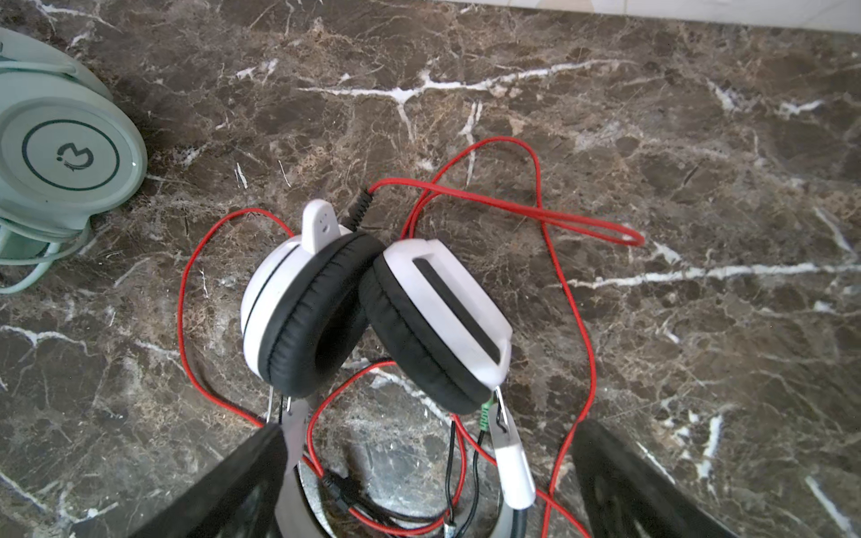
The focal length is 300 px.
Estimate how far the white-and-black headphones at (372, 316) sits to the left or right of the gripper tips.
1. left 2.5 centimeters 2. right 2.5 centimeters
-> 1
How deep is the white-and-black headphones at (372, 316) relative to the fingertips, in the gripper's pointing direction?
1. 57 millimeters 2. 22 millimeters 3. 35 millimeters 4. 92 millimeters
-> 1
